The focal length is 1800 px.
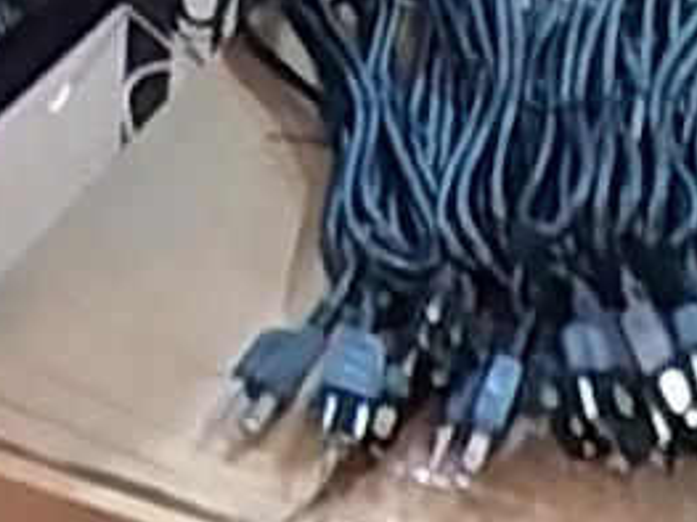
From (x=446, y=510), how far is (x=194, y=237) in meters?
0.196

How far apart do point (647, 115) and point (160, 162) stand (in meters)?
0.228

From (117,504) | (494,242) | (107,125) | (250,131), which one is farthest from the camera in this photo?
(107,125)

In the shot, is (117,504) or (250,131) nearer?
(117,504)

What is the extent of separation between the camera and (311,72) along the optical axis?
865 mm

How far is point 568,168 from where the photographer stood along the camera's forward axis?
774mm

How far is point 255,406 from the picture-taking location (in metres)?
0.724

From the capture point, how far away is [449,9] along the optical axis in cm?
89.5

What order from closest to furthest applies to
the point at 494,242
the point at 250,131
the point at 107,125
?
the point at 494,242 < the point at 250,131 < the point at 107,125

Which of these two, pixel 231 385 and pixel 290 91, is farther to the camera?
pixel 290 91

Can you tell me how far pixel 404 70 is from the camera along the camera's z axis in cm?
86.8

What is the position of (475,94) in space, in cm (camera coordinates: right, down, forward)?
(5.9, -7.7, 83.2)

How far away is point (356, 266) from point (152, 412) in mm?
106

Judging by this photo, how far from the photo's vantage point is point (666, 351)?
0.661 meters

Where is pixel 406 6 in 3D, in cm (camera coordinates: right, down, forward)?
(3.0, -13.0, 92.4)

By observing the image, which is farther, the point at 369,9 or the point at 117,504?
the point at 369,9

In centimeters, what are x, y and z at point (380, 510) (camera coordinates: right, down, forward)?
(1.2, 9.5, 69.2)

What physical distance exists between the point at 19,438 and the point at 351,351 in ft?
0.432

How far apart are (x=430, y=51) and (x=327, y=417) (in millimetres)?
227

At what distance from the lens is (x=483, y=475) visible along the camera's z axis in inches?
27.73

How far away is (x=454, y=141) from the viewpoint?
0.827 meters

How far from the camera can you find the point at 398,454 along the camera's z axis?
73.2cm

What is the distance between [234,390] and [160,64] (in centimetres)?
42.8
